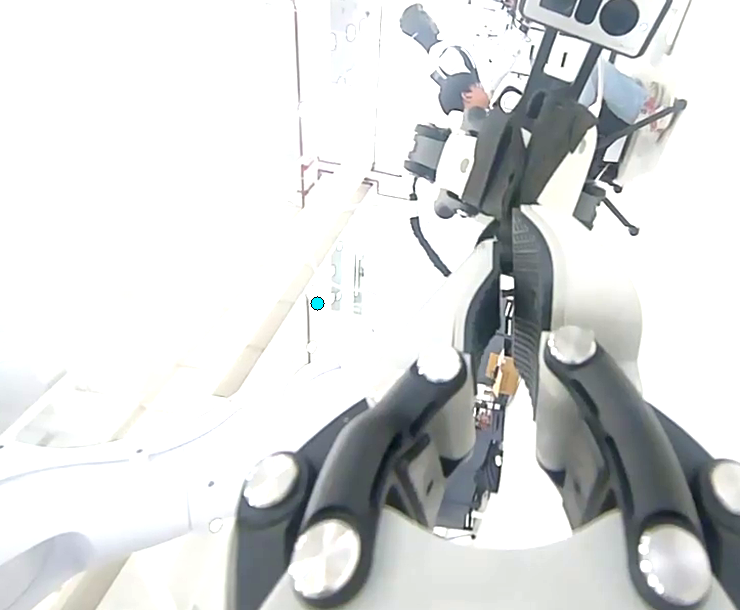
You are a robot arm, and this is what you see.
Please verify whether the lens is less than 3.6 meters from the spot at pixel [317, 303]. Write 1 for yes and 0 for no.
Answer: 0
